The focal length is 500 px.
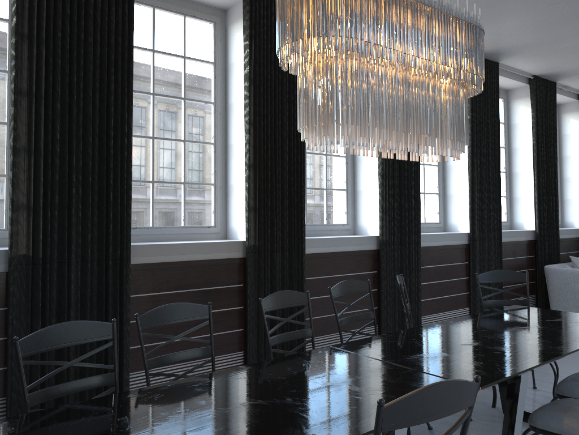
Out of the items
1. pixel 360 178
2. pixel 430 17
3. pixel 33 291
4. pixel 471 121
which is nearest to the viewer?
pixel 430 17

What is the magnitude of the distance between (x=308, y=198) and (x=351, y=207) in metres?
0.56

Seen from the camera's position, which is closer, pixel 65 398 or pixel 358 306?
pixel 65 398

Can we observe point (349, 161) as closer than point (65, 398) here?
No

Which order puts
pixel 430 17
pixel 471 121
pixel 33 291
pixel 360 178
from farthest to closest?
pixel 471 121, pixel 360 178, pixel 33 291, pixel 430 17

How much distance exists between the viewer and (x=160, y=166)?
3966mm

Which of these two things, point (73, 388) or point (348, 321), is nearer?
point (73, 388)

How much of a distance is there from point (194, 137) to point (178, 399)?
260 cm

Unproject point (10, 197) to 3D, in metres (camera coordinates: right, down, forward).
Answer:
(-1.64, 0.00, 2.94)

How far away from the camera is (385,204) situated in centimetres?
492

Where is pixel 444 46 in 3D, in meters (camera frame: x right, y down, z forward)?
(0.73, -0.70, 2.34)

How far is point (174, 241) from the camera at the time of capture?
13.1 feet

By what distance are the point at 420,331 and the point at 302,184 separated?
1674mm

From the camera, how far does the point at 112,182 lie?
10.8 feet

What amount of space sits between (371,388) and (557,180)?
6.19m

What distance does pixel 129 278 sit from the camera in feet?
11.0

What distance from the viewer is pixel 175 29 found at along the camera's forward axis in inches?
161

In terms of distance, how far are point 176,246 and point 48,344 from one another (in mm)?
1612

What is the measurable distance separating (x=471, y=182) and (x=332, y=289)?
10.3 feet

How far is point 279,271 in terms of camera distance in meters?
4.10

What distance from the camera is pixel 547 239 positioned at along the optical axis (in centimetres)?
680

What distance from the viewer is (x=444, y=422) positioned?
3.40m

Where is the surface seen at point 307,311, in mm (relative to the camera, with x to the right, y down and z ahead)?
(160, 987, 4352)
